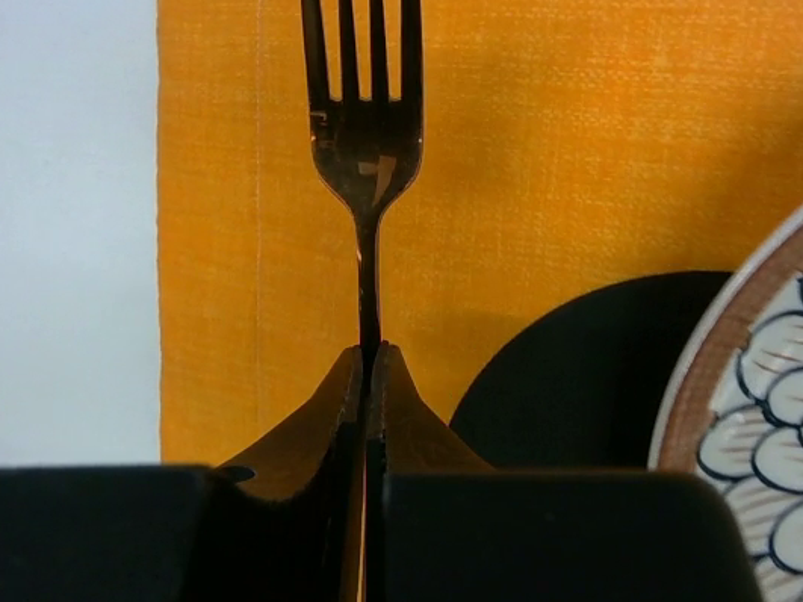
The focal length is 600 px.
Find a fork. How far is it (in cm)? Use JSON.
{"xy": [366, 141], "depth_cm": 12.6}
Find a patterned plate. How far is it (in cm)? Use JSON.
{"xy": [765, 415], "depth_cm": 15.3}
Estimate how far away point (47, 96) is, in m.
0.232
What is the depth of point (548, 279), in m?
0.176
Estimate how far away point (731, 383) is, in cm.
14.6
